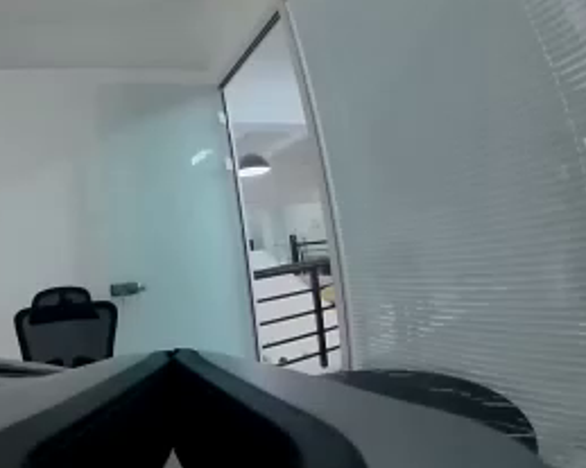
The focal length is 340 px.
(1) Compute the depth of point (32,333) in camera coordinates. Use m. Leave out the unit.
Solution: 1.33
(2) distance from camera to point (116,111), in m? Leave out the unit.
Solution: 1.89
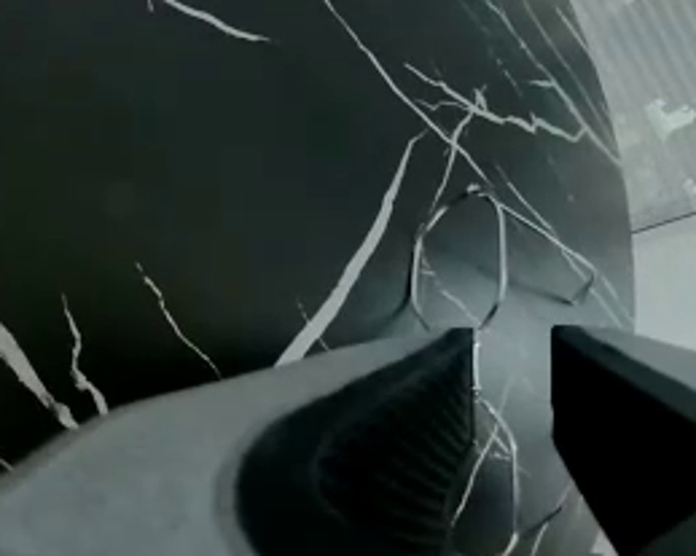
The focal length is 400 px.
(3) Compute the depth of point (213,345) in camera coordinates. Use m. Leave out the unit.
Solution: 0.13
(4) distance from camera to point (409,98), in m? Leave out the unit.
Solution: 0.18
